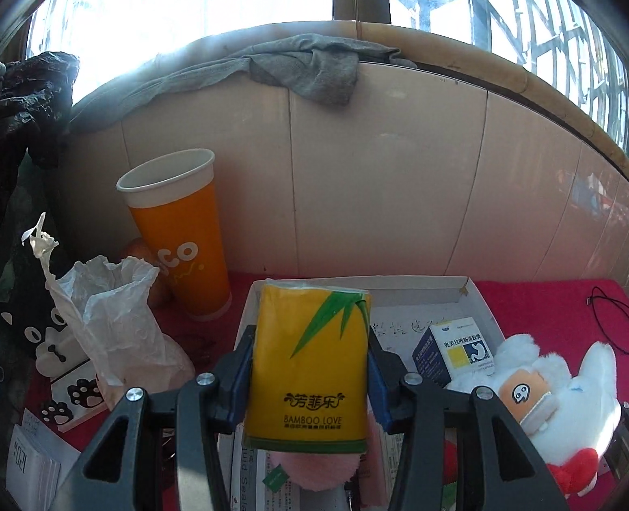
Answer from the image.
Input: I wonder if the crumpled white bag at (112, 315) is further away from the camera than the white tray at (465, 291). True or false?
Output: False
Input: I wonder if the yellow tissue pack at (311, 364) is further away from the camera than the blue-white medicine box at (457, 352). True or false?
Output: False
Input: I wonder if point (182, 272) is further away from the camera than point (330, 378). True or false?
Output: True
